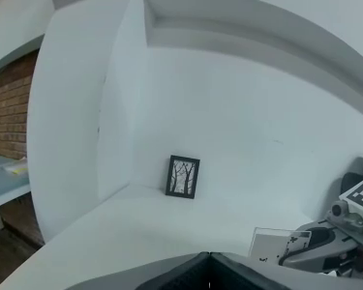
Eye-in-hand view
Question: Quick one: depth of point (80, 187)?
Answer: 0.380 m.

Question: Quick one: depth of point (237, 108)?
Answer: 0.529 m.

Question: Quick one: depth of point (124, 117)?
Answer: 0.519 m.

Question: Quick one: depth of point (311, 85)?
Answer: 0.473 m.

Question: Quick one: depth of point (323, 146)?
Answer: 0.467 m.

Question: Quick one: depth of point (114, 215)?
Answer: 0.353 m.

